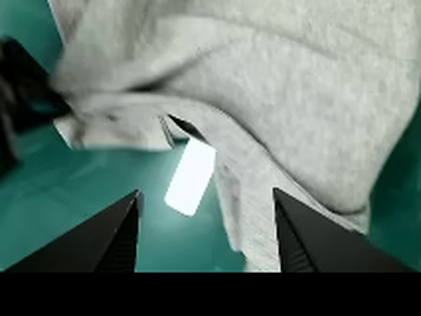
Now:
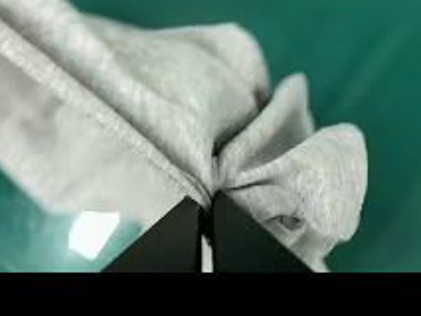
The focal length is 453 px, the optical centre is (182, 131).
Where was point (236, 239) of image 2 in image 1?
on the gripper
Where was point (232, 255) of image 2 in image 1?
on the gripper
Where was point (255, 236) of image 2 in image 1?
on the gripper
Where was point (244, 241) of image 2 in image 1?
on the gripper
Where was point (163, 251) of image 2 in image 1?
on the gripper
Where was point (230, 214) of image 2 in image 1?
on the gripper
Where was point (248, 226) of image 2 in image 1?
on the gripper
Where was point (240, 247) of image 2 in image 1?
on the gripper
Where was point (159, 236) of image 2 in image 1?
on the gripper
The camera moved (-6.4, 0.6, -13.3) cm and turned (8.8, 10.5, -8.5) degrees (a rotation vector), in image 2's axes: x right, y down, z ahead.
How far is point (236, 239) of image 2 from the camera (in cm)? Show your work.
In image 1: it moves with the camera, so can't triangulate
Estimated depth ≈ 12.2 cm
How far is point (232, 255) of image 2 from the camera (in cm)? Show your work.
In image 1: it moves with the camera, so can't triangulate
Estimated depth ≈ 11.4 cm
